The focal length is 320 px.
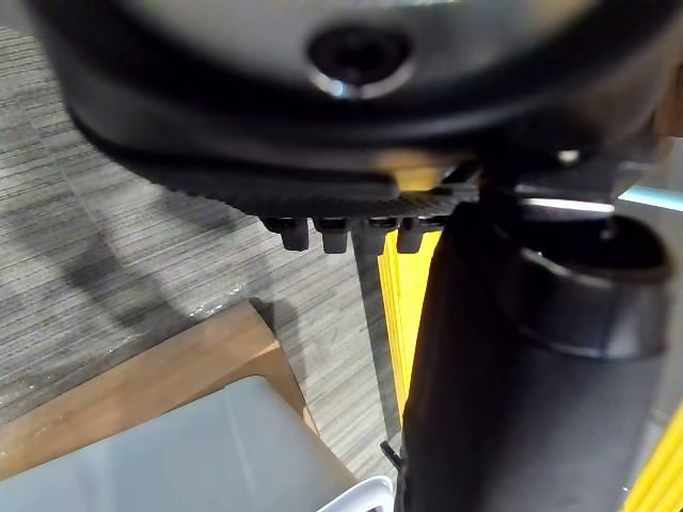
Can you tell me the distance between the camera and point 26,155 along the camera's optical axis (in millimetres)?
483

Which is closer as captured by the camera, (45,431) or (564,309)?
(564,309)

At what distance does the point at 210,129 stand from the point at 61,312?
76.6cm

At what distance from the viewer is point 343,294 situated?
1023 mm

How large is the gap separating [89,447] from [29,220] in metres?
0.373

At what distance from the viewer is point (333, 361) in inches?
45.62

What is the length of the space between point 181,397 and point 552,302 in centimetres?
63.4

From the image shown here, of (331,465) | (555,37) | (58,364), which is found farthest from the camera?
(58,364)

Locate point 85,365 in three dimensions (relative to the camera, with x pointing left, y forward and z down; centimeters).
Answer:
(55.7, 65.9, 18.7)

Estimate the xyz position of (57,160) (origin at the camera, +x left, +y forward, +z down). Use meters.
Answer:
(0.477, 0.506, -0.182)

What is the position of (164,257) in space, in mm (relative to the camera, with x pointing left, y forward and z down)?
(393, 659, -34)

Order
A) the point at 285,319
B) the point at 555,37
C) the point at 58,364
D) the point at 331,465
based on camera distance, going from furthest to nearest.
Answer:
the point at 285,319 → the point at 58,364 → the point at 331,465 → the point at 555,37

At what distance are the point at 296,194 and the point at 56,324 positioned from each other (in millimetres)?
776

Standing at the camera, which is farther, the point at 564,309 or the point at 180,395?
the point at 180,395

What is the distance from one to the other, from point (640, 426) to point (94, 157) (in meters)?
0.714

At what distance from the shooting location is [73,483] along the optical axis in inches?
16.57

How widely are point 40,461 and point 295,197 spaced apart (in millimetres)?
683

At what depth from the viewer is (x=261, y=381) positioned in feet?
1.868

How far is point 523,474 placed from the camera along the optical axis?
1.94 inches

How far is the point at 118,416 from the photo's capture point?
529mm

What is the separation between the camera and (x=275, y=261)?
817 mm

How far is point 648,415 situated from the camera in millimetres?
45

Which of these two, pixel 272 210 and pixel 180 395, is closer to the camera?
pixel 272 210
